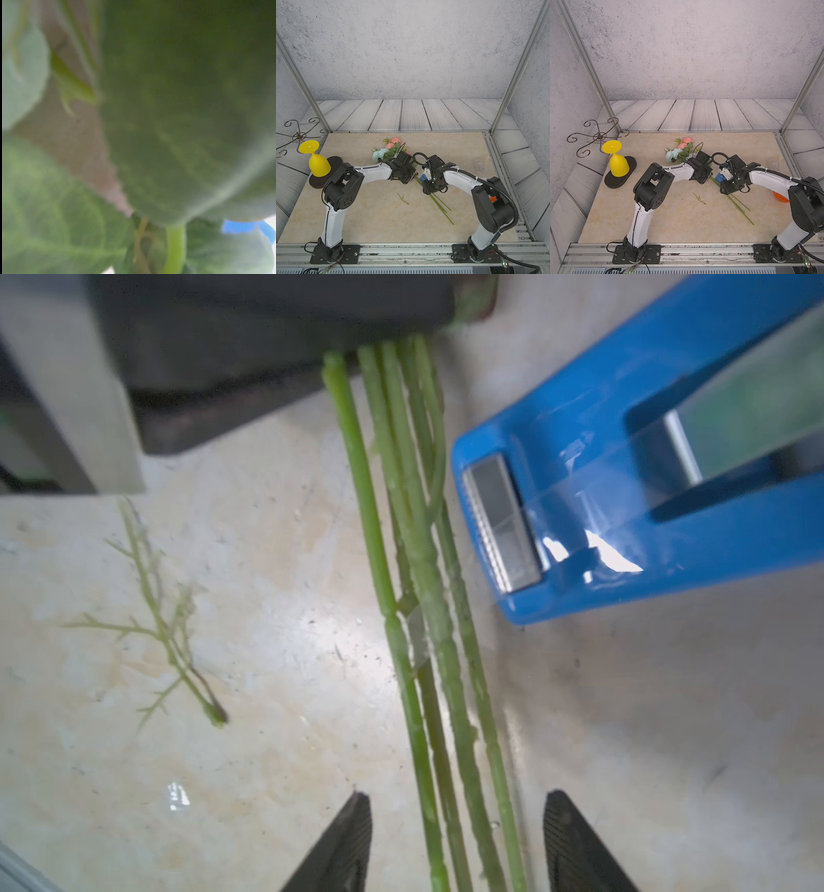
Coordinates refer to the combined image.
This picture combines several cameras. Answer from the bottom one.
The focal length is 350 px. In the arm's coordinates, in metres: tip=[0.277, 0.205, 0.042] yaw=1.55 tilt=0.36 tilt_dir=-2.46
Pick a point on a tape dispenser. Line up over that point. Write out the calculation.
Tape dispenser: pixel (720, 552)
Going straight down, the gripper lands at: (481, 731)
Offset right in the picture ≈ 0.053 m
Offset up in the picture ≈ 0.062 m
Picture right, in the arm's axes = (cos(yaw), sin(yaw)) = (cos(1.55), sin(1.55)) = (0.021, 1.000)
Picture up, in the arm's axes = (-sin(yaw), cos(yaw)) = (-1.000, 0.021)
Move = offset right × picture right + offset up × picture up = 0.053 × (0.021, 1.000) + 0.062 × (-1.000, 0.021) = (-0.061, 0.054) m
New position = tip + move = (0.277, 0.205) + (-0.061, 0.054) = (0.216, 0.259) m
Distance to move = √((-0.061)² + 0.054²) = 0.081 m
Lined up to begin with (within 0.02 m)? 0.081 ≥ 0.02, so no
